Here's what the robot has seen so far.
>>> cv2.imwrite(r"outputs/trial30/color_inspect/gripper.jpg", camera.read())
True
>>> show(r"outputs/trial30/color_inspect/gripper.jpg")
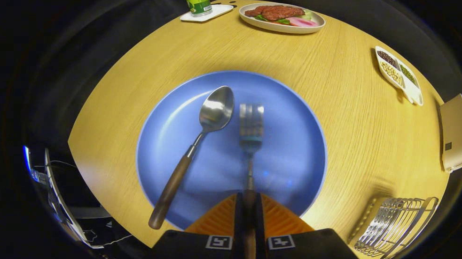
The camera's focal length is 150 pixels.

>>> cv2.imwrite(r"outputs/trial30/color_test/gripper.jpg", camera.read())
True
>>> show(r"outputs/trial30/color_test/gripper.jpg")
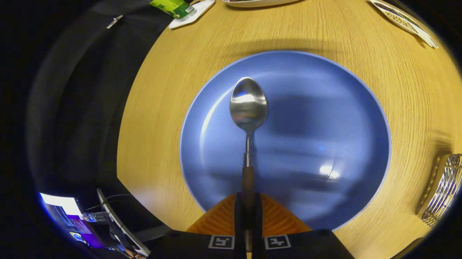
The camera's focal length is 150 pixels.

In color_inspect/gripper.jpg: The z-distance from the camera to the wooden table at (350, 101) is 16.4 cm.
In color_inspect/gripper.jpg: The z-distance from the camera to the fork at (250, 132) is 15.8 cm.
